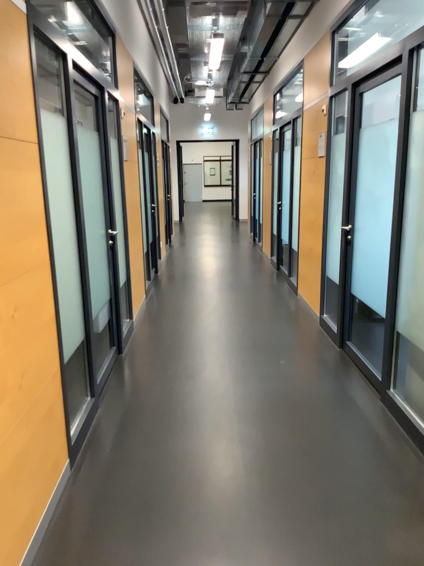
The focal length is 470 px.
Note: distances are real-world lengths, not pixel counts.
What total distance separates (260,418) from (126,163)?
2.50m

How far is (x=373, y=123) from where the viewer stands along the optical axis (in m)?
3.08

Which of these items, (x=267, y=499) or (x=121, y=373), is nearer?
(x=267, y=499)

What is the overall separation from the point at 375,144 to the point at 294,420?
6.02 feet

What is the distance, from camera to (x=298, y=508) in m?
2.05

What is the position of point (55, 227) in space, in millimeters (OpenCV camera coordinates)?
(-752, -255, 2232)

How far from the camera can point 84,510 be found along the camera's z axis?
2.06 meters

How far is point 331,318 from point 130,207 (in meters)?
2.07

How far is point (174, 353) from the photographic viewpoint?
3.86 metres

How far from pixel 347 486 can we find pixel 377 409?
816mm

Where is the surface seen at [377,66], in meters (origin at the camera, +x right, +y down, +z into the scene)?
(1.02, -1.33, 2.91)

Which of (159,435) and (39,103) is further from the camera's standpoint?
(159,435)

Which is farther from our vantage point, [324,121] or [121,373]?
[324,121]

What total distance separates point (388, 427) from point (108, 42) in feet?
11.6

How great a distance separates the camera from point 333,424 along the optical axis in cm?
273

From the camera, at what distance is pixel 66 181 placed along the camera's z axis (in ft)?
7.96

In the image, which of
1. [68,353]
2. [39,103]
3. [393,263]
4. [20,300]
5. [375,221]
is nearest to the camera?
[20,300]

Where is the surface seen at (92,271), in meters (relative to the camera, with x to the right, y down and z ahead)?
(-0.79, -0.06, 3.08)

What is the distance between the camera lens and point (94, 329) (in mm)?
2994

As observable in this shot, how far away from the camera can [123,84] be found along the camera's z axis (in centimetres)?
414

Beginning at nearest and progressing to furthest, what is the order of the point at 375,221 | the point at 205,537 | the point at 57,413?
the point at 205,537
the point at 57,413
the point at 375,221

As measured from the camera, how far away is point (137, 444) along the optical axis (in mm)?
2559

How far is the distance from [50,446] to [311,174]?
3.48 m
